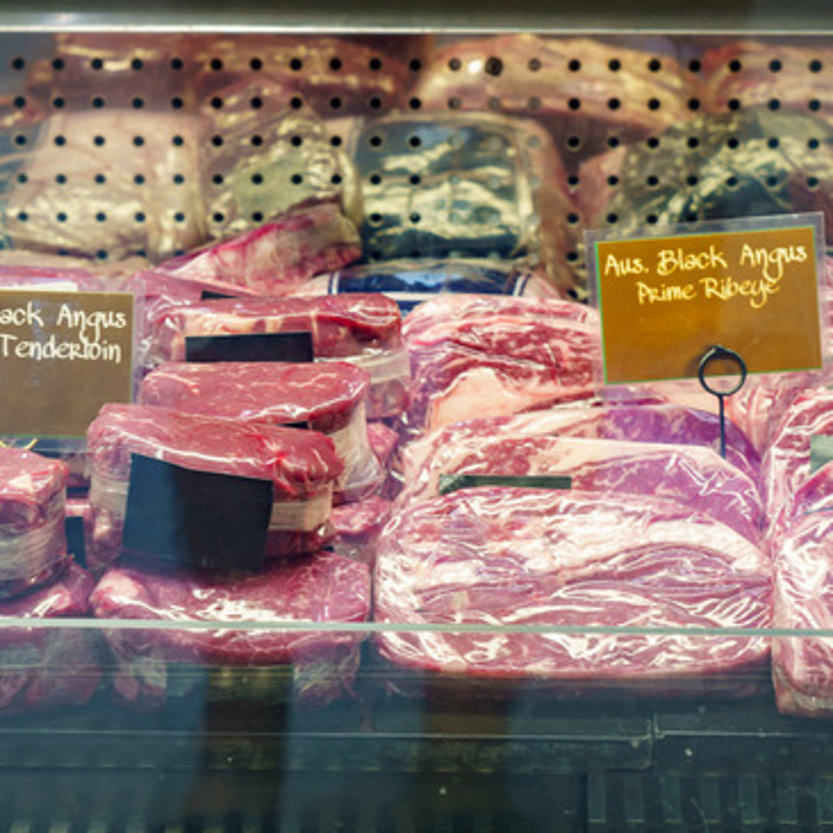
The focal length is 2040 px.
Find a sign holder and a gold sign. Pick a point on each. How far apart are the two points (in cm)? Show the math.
Sign holder: at (718, 392), depth ~ 117.1 cm
Gold sign: at (711, 301), depth ~ 114.5 cm
Gap across the image ~ 5.2 cm
Depth gap = 117.1 - 114.5 = 2.6 cm
Distance = sqrt(gap across the image**2 + depth gap**2) = sqrt(5.2**2 + 2.6**2) = 5.8 cm
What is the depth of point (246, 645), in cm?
97.5
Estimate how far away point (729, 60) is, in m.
1.42
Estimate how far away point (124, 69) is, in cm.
144.8
